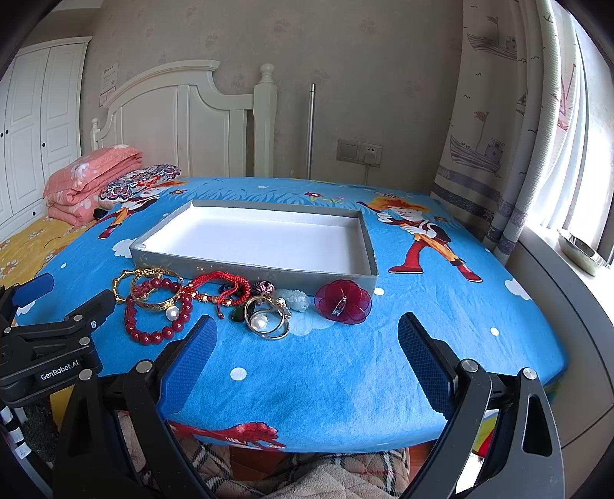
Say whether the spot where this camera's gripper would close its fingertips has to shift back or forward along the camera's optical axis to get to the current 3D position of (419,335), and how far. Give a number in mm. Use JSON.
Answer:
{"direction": "back", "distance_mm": 42}

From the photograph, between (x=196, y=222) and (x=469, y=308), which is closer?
(x=469, y=308)

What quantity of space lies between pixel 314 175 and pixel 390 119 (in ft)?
1.249

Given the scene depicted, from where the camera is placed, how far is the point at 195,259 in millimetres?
222

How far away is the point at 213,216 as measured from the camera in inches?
14.50

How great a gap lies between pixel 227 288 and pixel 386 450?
0.205 metres

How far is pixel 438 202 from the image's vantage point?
0.589 m

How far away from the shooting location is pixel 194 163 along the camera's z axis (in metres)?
0.975

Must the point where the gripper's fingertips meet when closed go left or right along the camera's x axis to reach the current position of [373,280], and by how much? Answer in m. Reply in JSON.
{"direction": "right", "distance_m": 0.059}

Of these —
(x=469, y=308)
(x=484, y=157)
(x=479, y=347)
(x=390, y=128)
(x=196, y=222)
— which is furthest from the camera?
(x=390, y=128)

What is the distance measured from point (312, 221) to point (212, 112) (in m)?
0.844

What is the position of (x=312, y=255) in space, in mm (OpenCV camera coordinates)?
(5, 2, 296)

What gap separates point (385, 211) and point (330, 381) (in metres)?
0.381

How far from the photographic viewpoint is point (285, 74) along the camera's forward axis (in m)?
0.739

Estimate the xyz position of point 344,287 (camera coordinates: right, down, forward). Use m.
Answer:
(0.030, 0.028, 0.198)

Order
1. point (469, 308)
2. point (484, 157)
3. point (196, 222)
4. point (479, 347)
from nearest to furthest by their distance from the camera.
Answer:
1. point (479, 347)
2. point (469, 308)
3. point (196, 222)
4. point (484, 157)

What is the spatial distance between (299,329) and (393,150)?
0.827 meters

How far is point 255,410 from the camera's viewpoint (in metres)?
0.130

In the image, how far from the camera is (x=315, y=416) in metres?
0.130

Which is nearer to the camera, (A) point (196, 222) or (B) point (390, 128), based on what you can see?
(A) point (196, 222)

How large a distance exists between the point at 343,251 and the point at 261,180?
1.205 feet

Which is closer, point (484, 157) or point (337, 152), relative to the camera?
point (484, 157)

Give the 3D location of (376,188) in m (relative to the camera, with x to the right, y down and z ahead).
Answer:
(0.183, -0.179, 0.610)

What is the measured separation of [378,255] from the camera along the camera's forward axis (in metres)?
0.311

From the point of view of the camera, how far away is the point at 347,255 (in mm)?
299

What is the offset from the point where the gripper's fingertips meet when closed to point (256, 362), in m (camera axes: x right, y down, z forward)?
(-0.042, 0.047, 0.036)

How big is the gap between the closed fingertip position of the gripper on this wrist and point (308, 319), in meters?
0.082
